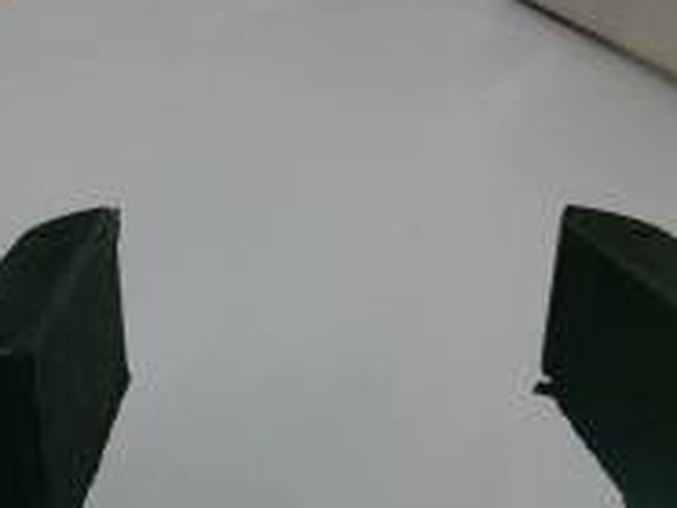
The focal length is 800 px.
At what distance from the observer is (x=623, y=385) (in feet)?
0.303

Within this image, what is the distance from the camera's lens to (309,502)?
0.713ft

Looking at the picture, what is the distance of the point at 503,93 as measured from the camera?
0.391m

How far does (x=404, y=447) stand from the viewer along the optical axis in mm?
236

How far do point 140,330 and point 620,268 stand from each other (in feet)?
0.609

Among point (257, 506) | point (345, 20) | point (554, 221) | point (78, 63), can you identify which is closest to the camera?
point (257, 506)

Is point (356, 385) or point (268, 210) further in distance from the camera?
point (268, 210)

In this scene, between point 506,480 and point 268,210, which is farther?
point 268,210

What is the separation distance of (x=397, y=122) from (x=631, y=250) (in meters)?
0.270

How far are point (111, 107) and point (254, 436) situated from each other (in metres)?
0.170

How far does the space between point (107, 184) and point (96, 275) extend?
8.47 inches

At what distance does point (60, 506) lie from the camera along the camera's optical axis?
79 mm

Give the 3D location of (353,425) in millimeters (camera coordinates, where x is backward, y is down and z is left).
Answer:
(-239, 52, -4)

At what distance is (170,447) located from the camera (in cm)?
22.2

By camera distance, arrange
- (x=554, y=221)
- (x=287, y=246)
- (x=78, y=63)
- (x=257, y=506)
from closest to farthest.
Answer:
1. (x=257, y=506)
2. (x=287, y=246)
3. (x=554, y=221)
4. (x=78, y=63)

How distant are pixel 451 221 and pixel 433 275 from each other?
0.034 meters

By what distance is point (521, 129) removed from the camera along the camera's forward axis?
14.56 inches

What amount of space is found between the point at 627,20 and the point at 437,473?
0.941 feet

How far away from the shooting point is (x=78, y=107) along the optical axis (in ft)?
1.079

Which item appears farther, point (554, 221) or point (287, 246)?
point (554, 221)

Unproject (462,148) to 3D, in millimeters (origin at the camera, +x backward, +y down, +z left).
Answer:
(-353, -46, -53)

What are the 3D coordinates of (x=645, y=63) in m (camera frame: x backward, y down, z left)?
(-0.431, -0.099, -0.159)

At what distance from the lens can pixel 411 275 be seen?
0.952 ft
